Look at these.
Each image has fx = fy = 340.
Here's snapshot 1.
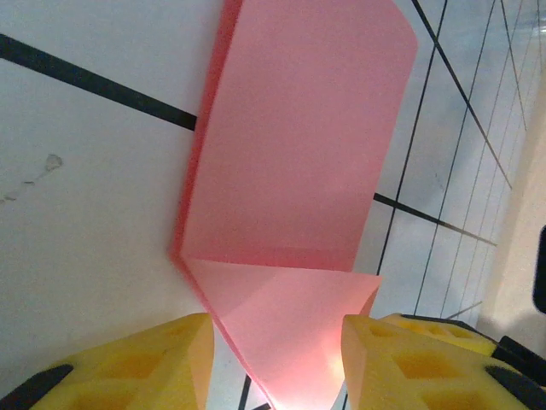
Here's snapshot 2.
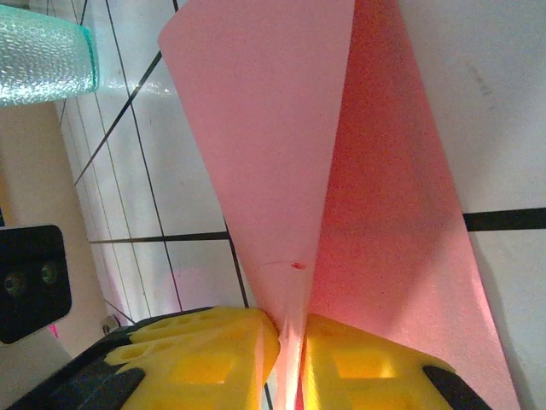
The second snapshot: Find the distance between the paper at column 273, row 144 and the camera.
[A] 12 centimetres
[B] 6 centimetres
A
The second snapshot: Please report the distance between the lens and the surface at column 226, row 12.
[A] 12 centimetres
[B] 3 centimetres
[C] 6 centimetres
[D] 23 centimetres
A
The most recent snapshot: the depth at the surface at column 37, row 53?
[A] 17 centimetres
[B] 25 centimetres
B
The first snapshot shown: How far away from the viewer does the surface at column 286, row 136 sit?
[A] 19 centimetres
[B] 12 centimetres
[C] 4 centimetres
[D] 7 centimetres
B
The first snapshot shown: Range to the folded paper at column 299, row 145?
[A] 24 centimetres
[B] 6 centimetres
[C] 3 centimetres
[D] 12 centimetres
D
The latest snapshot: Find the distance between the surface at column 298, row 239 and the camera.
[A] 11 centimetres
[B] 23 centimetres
A
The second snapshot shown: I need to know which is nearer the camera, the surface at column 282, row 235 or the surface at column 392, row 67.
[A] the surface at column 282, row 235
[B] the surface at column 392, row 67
B
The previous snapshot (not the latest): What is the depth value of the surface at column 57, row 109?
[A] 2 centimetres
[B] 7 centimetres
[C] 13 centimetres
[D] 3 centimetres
B
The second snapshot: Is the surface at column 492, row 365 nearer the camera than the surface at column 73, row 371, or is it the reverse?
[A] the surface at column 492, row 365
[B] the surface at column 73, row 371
A
